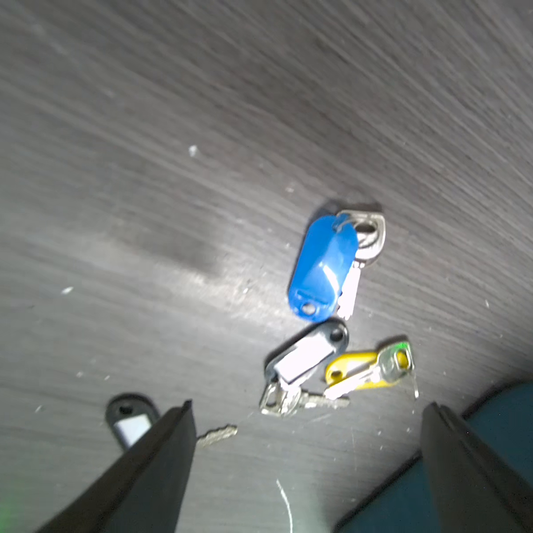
With the gripper as reference, the silver key seen at (394,365) sits to the right.
The forward offset of the silver key seen at (394,365) from the gripper's fingertips along the gripper's axis is 6.1 cm.
